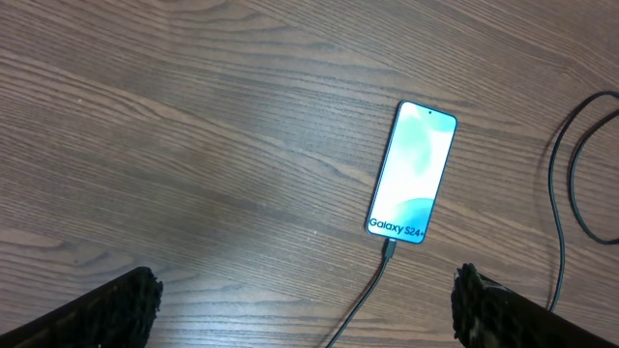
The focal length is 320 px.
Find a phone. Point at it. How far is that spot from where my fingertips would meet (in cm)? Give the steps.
Where the fingertips would meet: at (307, 285), depth ≈ 9.5 cm
Phone: at (424, 127), depth ≈ 36.1 cm
Forward = object depth − fingertip depth = 36.1 − 9.5 = 26.6 cm
Right of the fingertips ≈ 13.2 cm
Down from the fingertips ≈ -8.8 cm
Straight-line distance = √(forward² + right² + down²) = √(26.6² + 13.2² + (-8.8)²) = 31.0 cm
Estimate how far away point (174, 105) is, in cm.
31.8
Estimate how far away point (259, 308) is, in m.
0.353
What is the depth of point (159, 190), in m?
0.323
